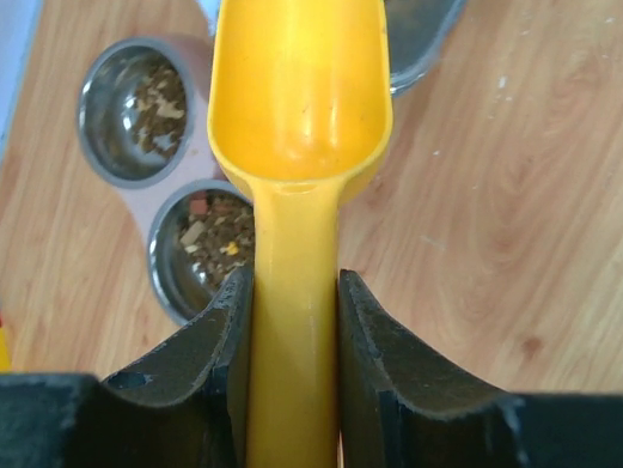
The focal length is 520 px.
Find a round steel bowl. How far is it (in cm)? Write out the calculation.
Position in the image: (130, 168)
Edge pixels: (137, 37), (137, 188)
Apparent size = 188 − 37 = 151 px
Actual size ≈ 13.3 cm
Depth = focal length × actual size ÷ apparent size = 520 × 13.3 ÷ 151 = 45.8 cm
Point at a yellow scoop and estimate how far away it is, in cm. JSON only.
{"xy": [299, 90], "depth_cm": 17.3}
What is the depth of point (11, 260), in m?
0.60
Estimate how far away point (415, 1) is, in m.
0.34
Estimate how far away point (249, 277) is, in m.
0.13
